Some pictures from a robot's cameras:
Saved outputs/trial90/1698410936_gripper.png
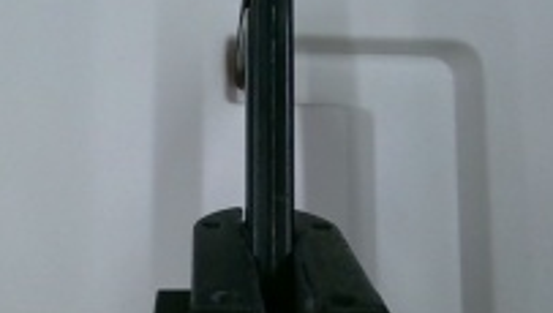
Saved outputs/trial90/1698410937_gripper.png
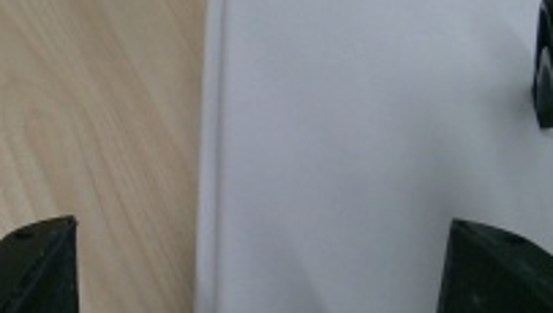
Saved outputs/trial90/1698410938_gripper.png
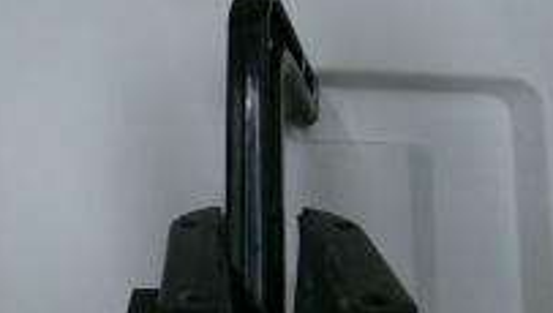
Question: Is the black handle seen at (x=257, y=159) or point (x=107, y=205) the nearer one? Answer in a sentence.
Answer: Of the black handle seen at (x=257, y=159) and point (x=107, y=205), the camera is closer to the black handle seen at (x=257, y=159).

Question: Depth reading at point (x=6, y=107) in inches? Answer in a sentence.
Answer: Relative to the camera, point (x=6, y=107) sits at a depth of 4.9 inches.

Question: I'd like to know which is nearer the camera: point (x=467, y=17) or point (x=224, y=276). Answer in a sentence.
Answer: Of point (x=467, y=17) and point (x=224, y=276), the shallower in depth is point (x=224, y=276).

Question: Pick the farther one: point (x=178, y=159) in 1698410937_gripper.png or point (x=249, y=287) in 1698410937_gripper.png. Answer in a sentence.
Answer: Between point (x=178, y=159) in 1698410937_gripper.png and point (x=249, y=287) in 1698410937_gripper.png, the more distant from the lens is point (x=178, y=159) in 1698410937_gripper.png.

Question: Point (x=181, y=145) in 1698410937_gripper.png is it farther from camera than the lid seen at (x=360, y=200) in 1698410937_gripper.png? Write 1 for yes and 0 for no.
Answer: 1

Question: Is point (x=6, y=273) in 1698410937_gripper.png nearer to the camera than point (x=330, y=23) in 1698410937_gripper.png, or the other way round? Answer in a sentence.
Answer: Between point (x=330, y=23) in 1698410937_gripper.png and point (x=6, y=273) in 1698410937_gripper.png, the one that comes first in depth is point (x=6, y=273) in 1698410937_gripper.png.

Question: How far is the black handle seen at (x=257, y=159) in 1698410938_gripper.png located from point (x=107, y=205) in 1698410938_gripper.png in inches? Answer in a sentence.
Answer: The black handle seen at (x=257, y=159) in 1698410938_gripper.png and point (x=107, y=205) in 1698410938_gripper.png sit about 2.2 inches from each other.

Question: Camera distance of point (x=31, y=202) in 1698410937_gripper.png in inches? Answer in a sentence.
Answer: From the lens, point (x=31, y=202) in 1698410937_gripper.png is about 6.6 inches away.

